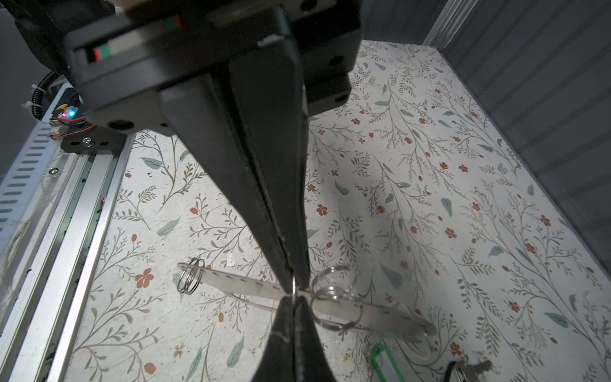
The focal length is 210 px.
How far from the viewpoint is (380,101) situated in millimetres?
459

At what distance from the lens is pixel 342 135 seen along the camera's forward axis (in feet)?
1.29

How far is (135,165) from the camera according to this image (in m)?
0.30

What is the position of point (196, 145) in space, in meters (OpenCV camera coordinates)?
(-0.032, -0.012, 0.069)

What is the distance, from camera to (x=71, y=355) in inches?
7.87

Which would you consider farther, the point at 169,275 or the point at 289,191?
the point at 169,275

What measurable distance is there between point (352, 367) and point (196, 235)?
226mm

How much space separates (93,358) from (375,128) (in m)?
0.48

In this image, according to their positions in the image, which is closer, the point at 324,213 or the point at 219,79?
the point at 219,79

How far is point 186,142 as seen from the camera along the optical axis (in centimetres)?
6.9

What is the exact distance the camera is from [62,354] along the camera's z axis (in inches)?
7.88

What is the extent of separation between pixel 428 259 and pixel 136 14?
0.36 m

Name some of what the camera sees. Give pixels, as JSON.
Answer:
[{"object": "keyring", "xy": [381, 360]}]

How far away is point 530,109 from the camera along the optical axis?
0.45 meters

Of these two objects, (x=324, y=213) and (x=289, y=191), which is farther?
(x=324, y=213)

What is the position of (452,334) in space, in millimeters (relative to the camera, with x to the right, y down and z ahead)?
(191, 168, 258)

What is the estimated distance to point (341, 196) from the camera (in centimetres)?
32.8

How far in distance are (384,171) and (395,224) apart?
9.0 centimetres
